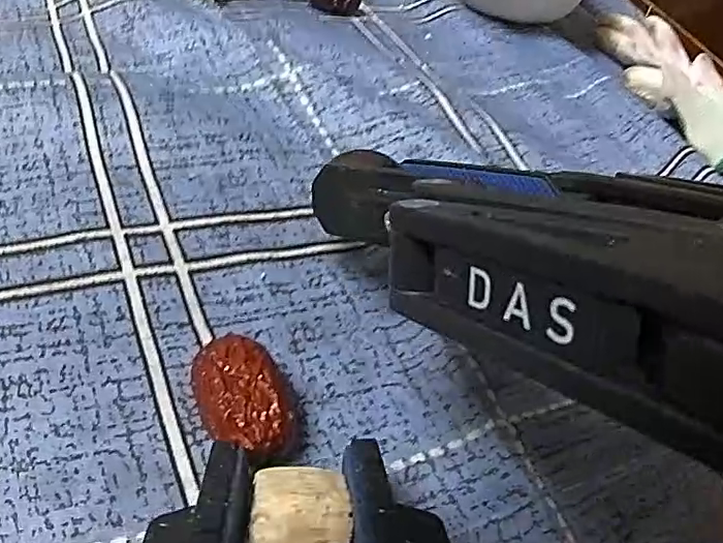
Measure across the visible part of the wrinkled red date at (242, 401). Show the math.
Physical size ≈ 2.1 cm
Edges: (199, 419), (289, 382)
Size in pixels = √((289 − 199)² + (419 − 382)²) = 97 px
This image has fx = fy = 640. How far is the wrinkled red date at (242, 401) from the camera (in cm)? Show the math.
Depth = focal length × physical size / size in pixels = 640 × 2.1 / 97 = 13.9 cm
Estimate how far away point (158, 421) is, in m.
0.140
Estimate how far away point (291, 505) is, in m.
0.105
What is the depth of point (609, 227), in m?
0.080
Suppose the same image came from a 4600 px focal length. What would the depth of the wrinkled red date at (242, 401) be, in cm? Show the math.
Depth = focal length × physical size / size in pixels = 4600 × 2.1 / 97 = 99.6 cm
